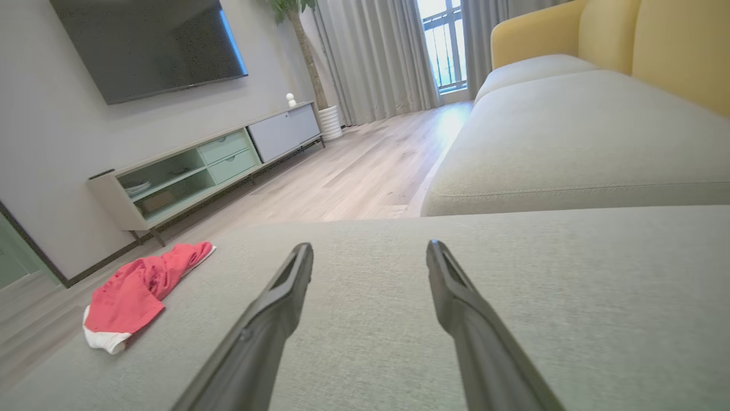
What distance separates the red garment at (x=137, y=291) from the camera? [inches]
Roughly 15 inches from the viewpoint.

What's the distance to the point at (x=558, y=383) from the camera position? [inches]
The camera is 6 inches from the point at (x=558, y=383).

Please tell me whether the point at (x=316, y=129) or the point at (x=515, y=262) is farther from the camera.
The point at (x=316, y=129) is the farther one.

does the camera sit more than 20 inches from the point at (x=421, y=311)
Reply YES or NO.
NO.

